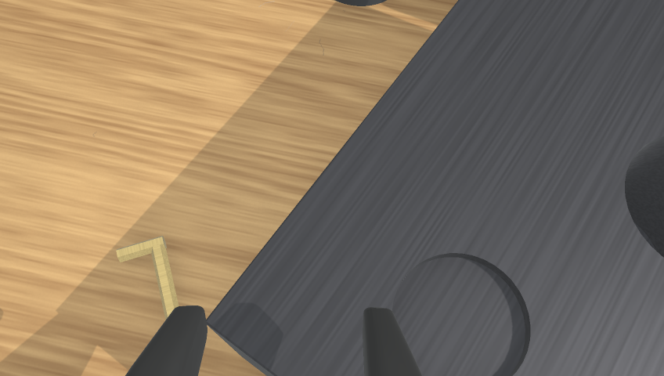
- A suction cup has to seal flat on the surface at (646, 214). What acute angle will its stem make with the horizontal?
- 0°
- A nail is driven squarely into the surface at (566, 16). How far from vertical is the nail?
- 0°
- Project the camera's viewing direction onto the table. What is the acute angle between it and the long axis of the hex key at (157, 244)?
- 22°
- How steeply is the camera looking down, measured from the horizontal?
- 67°
